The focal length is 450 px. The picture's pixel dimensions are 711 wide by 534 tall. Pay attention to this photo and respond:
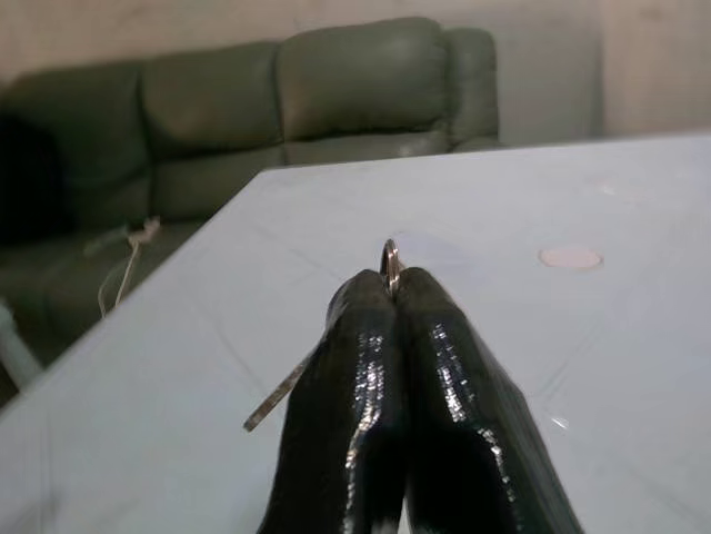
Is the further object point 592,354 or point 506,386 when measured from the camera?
point 592,354

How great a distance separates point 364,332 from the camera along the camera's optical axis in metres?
0.067

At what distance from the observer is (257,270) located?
425mm

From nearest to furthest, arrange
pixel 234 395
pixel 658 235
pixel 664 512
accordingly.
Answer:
pixel 664 512 → pixel 234 395 → pixel 658 235

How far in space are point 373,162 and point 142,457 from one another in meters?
0.695

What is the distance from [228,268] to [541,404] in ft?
0.997

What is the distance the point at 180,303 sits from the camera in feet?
1.263

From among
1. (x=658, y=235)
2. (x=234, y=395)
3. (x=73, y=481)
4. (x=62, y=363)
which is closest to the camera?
(x=73, y=481)

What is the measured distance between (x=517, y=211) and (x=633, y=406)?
28.9cm

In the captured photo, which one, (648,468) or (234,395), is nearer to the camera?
(648,468)

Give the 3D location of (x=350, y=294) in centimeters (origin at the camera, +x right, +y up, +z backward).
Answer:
(-0.1, -0.6, -8.1)

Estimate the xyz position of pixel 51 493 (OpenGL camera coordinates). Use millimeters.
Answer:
(-148, -113, -223)

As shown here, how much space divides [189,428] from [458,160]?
2.326ft

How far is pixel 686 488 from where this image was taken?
0.630 feet

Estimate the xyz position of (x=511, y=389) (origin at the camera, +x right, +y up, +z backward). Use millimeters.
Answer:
(23, -18, -65)

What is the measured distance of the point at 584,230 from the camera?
1.412 feet

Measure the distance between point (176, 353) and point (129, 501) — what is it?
0.383 feet

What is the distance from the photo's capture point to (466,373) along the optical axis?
6.3 cm

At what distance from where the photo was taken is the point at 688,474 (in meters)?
0.198

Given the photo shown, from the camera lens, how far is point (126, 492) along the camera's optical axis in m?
0.220

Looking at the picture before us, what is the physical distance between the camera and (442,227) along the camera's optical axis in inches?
18.59

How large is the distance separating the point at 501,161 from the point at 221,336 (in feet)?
2.146
